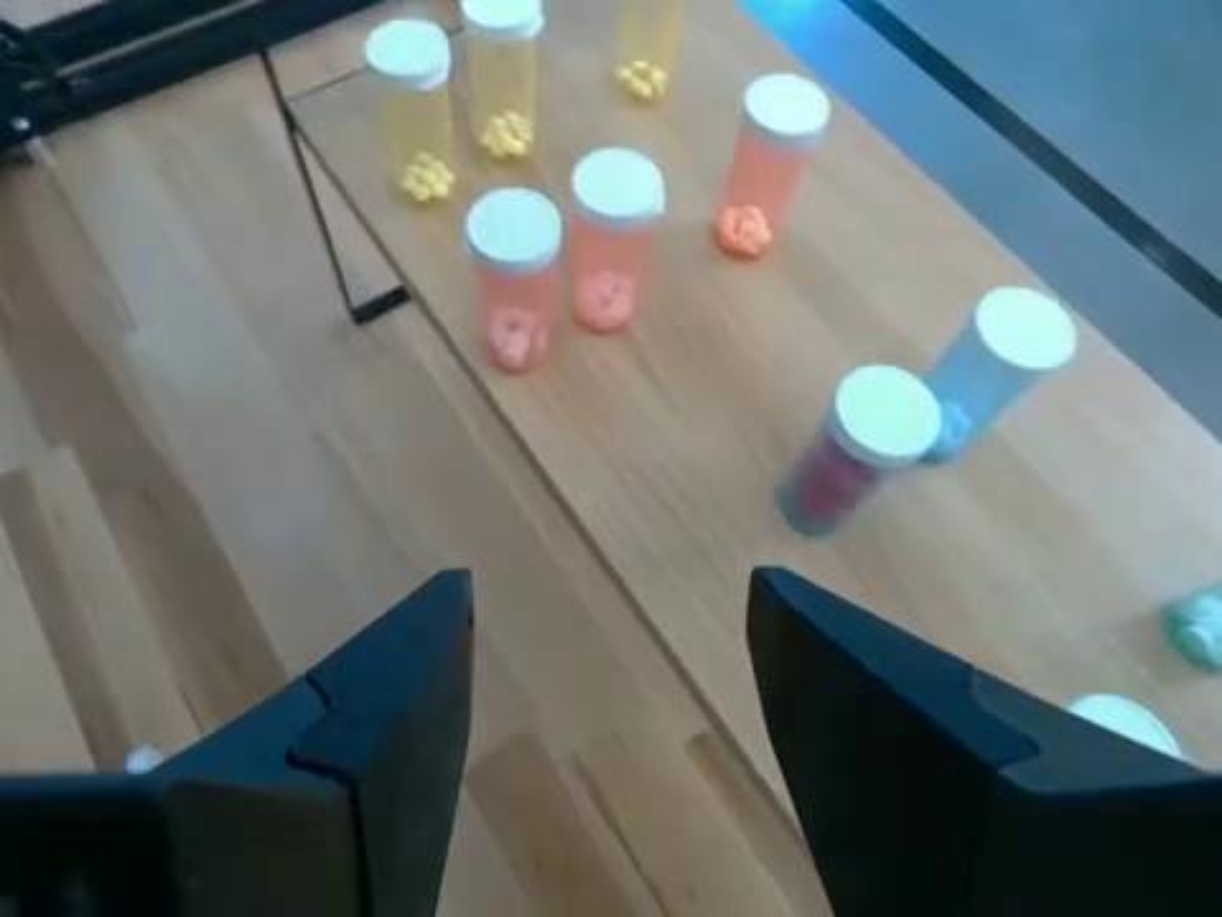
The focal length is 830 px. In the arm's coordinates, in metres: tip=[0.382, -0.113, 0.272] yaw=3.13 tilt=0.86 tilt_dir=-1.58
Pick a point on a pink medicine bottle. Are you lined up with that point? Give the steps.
Pink medicine bottle: at (617, 179)
Going straight down, the gripper lands at: (576, 810)
Gap right in the picture ≈ 0.009 m
Gap up in the picture ≈ 0.149 m
Picture right, in the arm's axes = (cos(yaw), sin(yaw)) = (cos(3.13), sin(3.13)) = (-1.000, 0.012)
Picture up, in the arm's axes = (-sin(yaw), cos(yaw)) = (-0.012, -1.000)
Move = gap right * picture right + gap up * picture up = 0.009 * (-1.000, 0.012) + 0.149 * (-0.012, -1.000) = (-0.011, -0.149) m
Goal = tip + move = (0.382, -0.113) + (-0.011, -0.149) = (0.371, -0.262) m
Distance to move = sqrt((-0.011)^2 + (-0.149)^2) = 0.149 m
Lined up (within 0.02 m)? 0.149 >= 0.02, so no
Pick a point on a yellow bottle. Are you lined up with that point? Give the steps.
Yellow bottle: at (408, 47)
Going straight down, the gripper lands at: (576, 810)
Gap right in the picture ≈ -0.055 m
Gap up in the picture ≈ 0.203 m
Picture right, in the arm's axes = (cos(yaw), sin(yaw)) = (cos(3.13), sin(3.13)) = (-1.000, 0.012)
Picture up, in the arm's axes = (-sin(yaw), cos(yaw)) = (-0.012, -1.000)
Move = gap right * picture right + gap up * picture up = -0.055 * (-1.000, 0.012) + 0.203 * (-0.012, -1.000) = (0.053, -0.204) m
Goal = tip + move = (0.382, -0.113) + (0.053, -0.204) = (0.435, -0.317) m
Distance to move = sqrt(0.053^2 + (-0.204)^2) = 0.211 m
Lined up (within 0.02 m)? 0.211 >= 0.02, so no
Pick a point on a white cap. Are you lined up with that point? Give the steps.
White cap: at (515, 225)
Going straight down, the gripper lands at: (576, 810)
Gap right in the picture ≈ -0.021 m
Gap up in the picture ≈ 0.130 m
Picture right, in the arm's axes = (cos(yaw), sin(yaw)) = (cos(3.13), sin(3.13)) = (-1.000, 0.012)
Picture up, in the arm's axes = (-sin(yaw), cos(yaw)) = (-0.012, -1.000)
Move = gap right * picture right + gap up * picture up = -0.021 * (-1.000, 0.012) + 0.130 * (-0.012, -1.000) = (0.019, -0.130) m
Goal = tip + move = (0.382, -0.113) + (0.019, -0.130) = (0.401, -0.243) m
Distance to move = sqrt(0.019^2 + (-0.130)^2) = 0.131 m
Lined up (within 0.02 m)? 0.131 >= 0.02, so no
